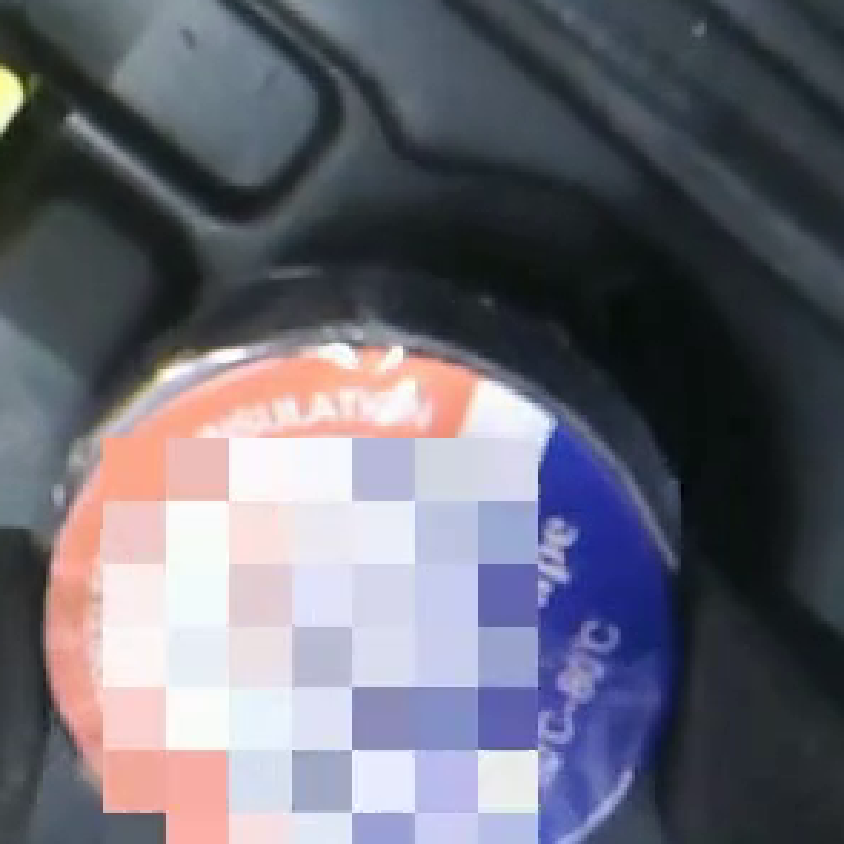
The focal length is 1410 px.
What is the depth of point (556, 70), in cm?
11.6
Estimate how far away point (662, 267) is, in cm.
12.1
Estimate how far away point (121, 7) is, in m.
0.141
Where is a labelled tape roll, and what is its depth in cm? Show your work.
Pixel: (390, 359)
Endpoints: (56, 556), (672, 633)
Size in the image = sqrt((672 - 56)^2 + (633 - 556)^2) = 621 px
Physical size: about 4.9 cm
Distance = focal length * physical size / size in the image = 1410 * 4.9 / 621 = 11.1 cm
